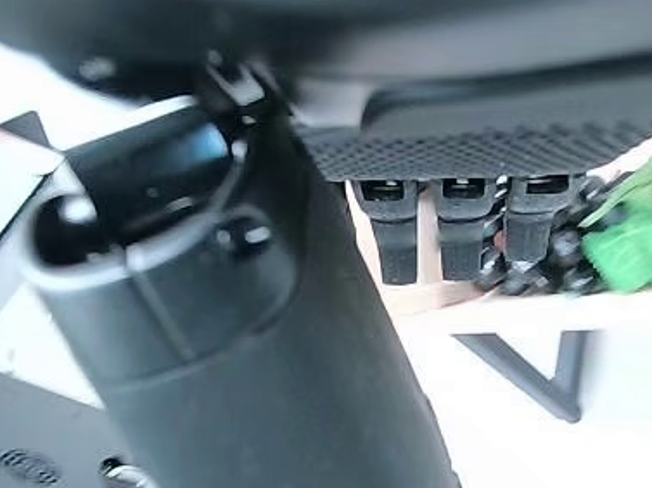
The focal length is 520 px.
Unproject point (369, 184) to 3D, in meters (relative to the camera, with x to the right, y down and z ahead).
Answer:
(0.010, -0.013, 0.120)

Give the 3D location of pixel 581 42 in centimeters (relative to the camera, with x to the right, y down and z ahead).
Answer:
(2.5, -1.9, 5.1)

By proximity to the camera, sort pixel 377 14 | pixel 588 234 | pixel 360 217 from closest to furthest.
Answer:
pixel 377 14 → pixel 360 217 → pixel 588 234

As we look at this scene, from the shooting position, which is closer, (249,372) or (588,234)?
(249,372)

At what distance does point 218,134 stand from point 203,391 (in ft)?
0.096

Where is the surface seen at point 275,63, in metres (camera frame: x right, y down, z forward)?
(-0.005, -0.018, 0.056)

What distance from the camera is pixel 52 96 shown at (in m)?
0.062

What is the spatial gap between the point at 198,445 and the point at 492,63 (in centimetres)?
5.5

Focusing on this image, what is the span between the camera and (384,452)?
73 millimetres

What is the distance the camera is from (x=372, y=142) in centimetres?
7.5

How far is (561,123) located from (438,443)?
5.4 centimetres

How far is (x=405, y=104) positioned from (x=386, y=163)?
0.022m

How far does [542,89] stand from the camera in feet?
0.187

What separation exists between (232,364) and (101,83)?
0.105 ft

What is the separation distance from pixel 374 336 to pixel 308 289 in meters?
0.015

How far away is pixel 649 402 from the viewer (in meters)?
0.536

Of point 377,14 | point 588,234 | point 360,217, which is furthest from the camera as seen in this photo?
point 588,234

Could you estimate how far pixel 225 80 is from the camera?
0.191 feet

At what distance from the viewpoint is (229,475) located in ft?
0.217

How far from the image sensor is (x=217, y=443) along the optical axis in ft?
0.211

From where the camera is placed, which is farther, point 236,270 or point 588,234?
point 588,234

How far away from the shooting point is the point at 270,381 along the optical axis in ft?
0.207

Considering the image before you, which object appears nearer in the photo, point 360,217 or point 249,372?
point 249,372
